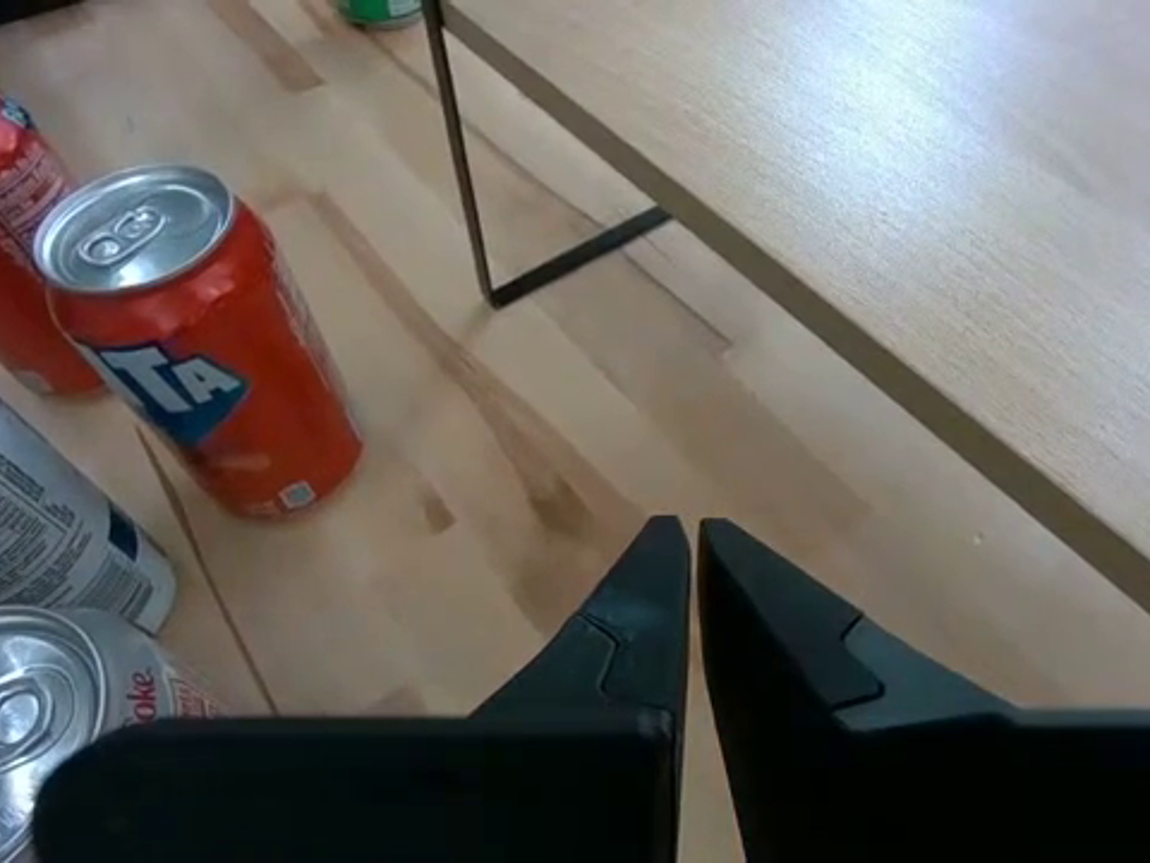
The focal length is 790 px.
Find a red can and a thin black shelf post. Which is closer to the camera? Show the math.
Red can: pixel (195, 336), depth ≈ 22.1 cm
Thin black shelf post: pixel (458, 145), depth ≈ 29.7 cm
Compare the depths: 22.1 < 29.7
Answer: red can
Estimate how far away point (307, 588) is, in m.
0.288
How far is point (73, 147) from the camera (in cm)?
44.8
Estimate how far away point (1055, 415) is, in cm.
15.3
